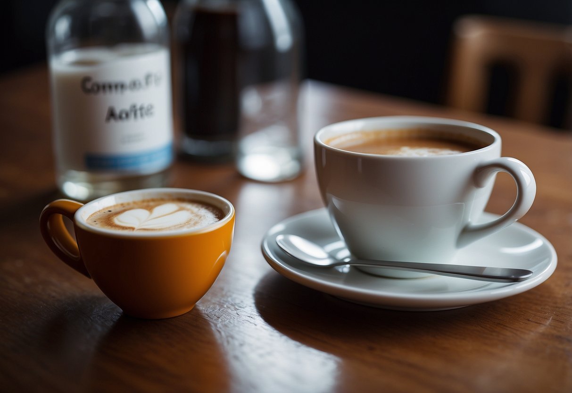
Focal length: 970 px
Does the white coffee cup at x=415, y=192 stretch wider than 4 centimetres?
yes
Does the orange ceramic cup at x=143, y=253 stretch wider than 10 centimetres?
no
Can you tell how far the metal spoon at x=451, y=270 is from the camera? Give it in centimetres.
48.2 centimetres
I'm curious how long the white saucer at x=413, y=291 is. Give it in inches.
5.9 inches
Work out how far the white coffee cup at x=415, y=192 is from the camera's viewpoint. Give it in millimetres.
488 millimetres
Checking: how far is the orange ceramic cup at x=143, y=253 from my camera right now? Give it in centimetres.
45.5 centimetres
